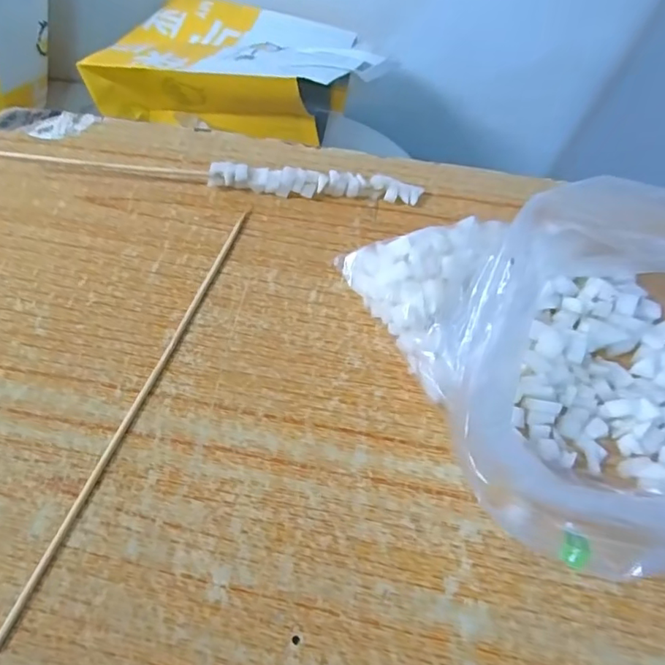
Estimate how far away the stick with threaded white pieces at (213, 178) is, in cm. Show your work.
Opposite edges: (6, 157), (423, 189)
True size ≈ 30.8 cm
Size in the image = √((423 − 6)² + (189 − 157)²) = 418 px
Focal length ≈ 530 px
Distance from the camera = focal length × true size / size in the image = 530 × 30.8 / 418 = 39.1 cm
